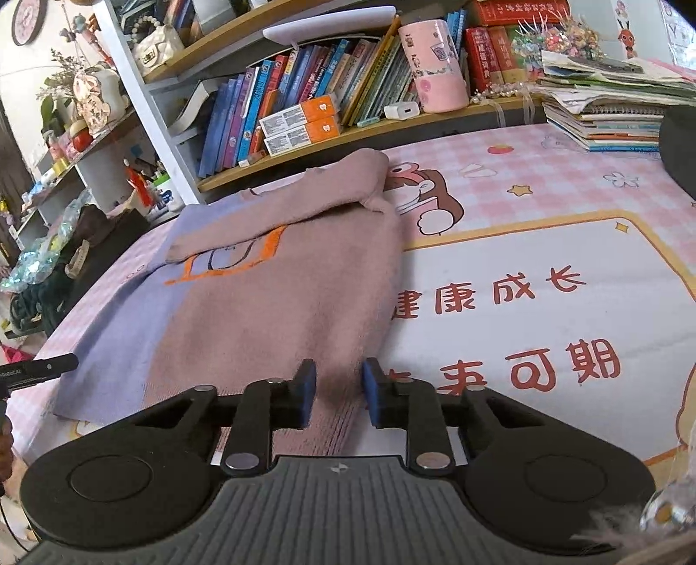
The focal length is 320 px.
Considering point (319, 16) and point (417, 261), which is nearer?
point (417, 261)

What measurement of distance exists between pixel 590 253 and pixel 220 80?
0.732 metres

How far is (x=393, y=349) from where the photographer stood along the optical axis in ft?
0.591

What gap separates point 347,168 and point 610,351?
355 mm

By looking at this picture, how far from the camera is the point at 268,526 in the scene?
40mm

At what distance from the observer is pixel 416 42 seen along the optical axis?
1.300ft

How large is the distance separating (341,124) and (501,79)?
344mm

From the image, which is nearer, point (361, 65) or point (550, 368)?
point (550, 368)

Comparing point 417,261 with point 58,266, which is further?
point 58,266

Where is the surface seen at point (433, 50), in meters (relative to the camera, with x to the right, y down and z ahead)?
(0.154, -0.379, 0.396)

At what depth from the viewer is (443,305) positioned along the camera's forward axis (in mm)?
193

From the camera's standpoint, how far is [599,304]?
14.4 centimetres

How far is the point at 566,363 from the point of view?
0.423 ft

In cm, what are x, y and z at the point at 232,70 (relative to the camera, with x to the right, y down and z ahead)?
(-24.9, -52.6, 62.2)

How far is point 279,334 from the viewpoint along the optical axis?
0.186 m

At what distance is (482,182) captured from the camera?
0.307m

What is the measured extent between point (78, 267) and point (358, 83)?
0.742 metres
